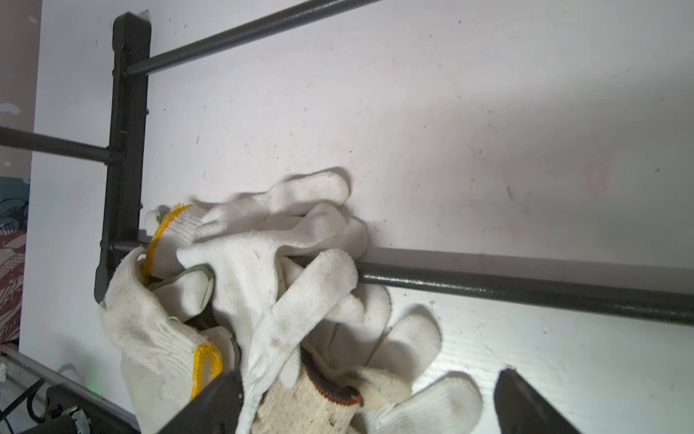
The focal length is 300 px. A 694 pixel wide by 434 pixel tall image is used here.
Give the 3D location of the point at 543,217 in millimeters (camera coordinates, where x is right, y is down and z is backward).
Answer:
(112, 0, -162)

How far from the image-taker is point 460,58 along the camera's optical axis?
0.613 ft

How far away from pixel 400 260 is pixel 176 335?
6.55 inches

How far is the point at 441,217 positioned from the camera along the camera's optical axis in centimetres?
19.0

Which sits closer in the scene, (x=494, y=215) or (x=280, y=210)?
(x=494, y=215)

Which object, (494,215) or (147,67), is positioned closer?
(494,215)

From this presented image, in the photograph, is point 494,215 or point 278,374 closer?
point 494,215

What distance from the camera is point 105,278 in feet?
1.157

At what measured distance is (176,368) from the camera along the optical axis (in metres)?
0.227

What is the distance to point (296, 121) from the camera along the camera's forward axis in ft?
0.824

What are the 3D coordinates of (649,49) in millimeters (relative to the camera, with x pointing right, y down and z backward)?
(155, -80, -140)

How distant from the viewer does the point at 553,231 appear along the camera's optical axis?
159mm

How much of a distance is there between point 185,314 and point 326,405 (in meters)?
0.123

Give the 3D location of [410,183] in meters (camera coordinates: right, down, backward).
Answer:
(0.044, -0.022, -0.201)

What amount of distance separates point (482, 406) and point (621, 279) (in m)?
0.101

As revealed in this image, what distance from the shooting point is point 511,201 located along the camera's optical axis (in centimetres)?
17.0

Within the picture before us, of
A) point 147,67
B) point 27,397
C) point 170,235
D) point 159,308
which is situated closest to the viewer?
point 159,308

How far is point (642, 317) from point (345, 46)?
0.242m

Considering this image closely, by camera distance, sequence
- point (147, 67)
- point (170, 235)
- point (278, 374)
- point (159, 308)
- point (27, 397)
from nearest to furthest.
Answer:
point (278, 374)
point (159, 308)
point (170, 235)
point (147, 67)
point (27, 397)

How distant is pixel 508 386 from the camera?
0.267 ft

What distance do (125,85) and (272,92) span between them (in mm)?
212

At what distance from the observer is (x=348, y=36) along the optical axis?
22.9cm

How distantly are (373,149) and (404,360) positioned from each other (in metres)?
0.135
